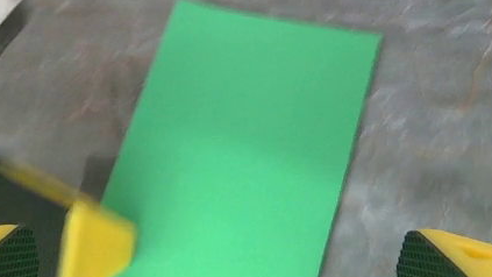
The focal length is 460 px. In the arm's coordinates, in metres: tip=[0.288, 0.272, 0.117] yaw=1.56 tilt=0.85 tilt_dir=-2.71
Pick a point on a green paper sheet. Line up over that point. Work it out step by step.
Green paper sheet: pixel (228, 173)
Where the gripper would land: (330, 230)
Gap right in the image ~ -0.043 m
Gap up in the image ~ 0.025 m
Image right, in the arm's axes = (cos(yaw), sin(yaw)) = (cos(1.56), sin(1.56)) = (0.011, 1.000)
Image up, in the arm's axes = (-sin(yaw), cos(yaw)) = (-1.000, 0.011)
Move = gap right * image right + gap up * image up = -0.043 * (0.011, 1.000) + 0.025 * (-1.000, 0.011) = (-0.025, -0.043) m
New position = tip + move = (0.288, 0.272) + (-0.025, -0.043) = (0.263, 0.229) m
Length of the move = sqrt((-0.025)**2 + (-0.043)**2) = 0.050 m
Lined up before the move (within 0.02 m)? 0.050 >= 0.02, so no
